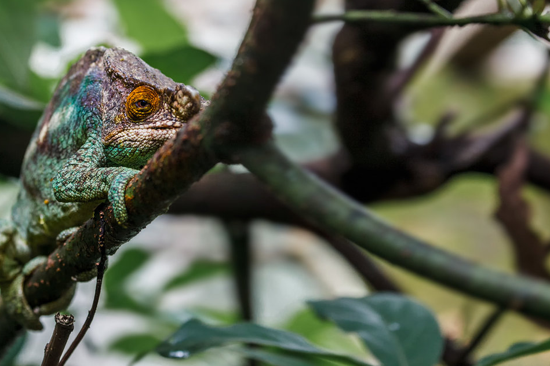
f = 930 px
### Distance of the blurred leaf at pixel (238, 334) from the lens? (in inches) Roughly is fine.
Around 25 inches.

